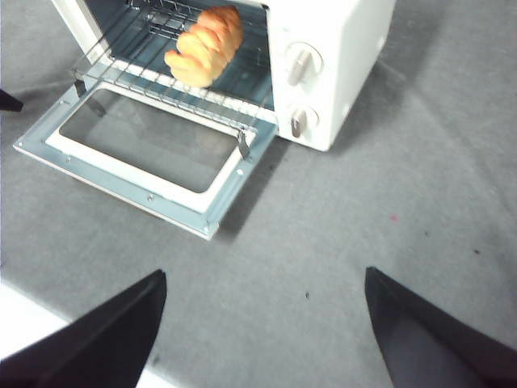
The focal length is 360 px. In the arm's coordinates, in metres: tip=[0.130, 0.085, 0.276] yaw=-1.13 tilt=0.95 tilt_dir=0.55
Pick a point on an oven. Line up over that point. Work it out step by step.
Oven: pixel (338, 48)
Spot straight below the gripper: (301, 374)
Error right in the picture ≈ 0.049 m
Error up in the picture ≈ 0.226 m
Picture right, in the arm's axes = (cos(yaw), sin(yaw)) = (cos(-1.13), sin(-1.13)) = (0.427, -0.904)
Picture up, in the arm's axes = (-sin(yaw), cos(yaw)) = (0.904, 0.427)
Move = error right × picture right + error up × picture up = 0.049 × (0.427, -0.904) + 0.226 × (0.904, 0.427) = (0.225, 0.052) m
Target = tip + move = (0.130, 0.085) + (0.225, 0.052) = (0.355, 0.137) m
Length of the move = √(0.225² + 0.052²) = 0.231 m
Already lined up (within 0.02 m)? 0.231 ≥ 0.02, so no
